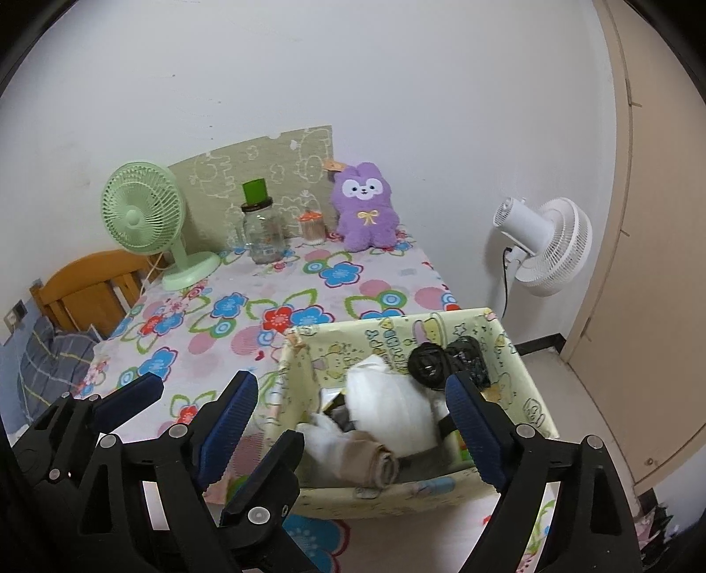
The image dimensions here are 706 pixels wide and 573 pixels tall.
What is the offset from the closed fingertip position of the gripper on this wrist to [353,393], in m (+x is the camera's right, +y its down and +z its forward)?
(0.001, 0.026, 0.051)

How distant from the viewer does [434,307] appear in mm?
405

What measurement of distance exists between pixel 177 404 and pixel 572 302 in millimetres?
1419

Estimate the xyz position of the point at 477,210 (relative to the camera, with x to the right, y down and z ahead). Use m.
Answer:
(0.372, -0.269, 0.706)

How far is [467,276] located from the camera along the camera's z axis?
0.834m

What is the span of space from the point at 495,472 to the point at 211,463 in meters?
0.086

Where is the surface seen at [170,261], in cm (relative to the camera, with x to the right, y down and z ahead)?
(-55.7, -12.8, 70.2)

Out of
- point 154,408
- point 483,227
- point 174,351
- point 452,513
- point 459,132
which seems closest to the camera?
point 452,513

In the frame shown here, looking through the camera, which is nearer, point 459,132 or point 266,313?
point 266,313

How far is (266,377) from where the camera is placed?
328mm

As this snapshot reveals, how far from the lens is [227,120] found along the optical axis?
50.9 cm

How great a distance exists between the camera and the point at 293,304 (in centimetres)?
45.0

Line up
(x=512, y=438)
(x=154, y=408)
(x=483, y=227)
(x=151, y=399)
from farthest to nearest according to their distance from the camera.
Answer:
(x=483, y=227) → (x=154, y=408) → (x=151, y=399) → (x=512, y=438)

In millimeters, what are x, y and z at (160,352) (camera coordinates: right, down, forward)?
(-327, 87, 380)

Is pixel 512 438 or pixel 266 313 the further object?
pixel 266 313

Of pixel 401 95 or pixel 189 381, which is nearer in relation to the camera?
pixel 189 381

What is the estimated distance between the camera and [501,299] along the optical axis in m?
0.900

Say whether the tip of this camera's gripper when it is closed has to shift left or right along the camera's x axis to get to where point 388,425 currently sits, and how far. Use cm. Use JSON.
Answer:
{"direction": "right", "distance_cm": 2.4}

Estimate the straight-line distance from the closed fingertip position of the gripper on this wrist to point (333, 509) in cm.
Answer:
9.1

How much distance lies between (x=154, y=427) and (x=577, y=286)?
4.686 ft

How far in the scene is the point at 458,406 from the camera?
9.6 cm

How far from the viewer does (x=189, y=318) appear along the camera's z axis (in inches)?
17.88

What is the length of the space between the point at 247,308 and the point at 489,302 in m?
0.826

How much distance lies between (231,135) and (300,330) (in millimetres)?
584

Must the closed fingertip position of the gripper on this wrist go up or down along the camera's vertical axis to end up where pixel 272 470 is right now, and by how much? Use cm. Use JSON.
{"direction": "down", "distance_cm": 2.1}

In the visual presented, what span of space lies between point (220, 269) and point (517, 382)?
2.097ft

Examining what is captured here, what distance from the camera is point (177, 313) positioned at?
47.2cm
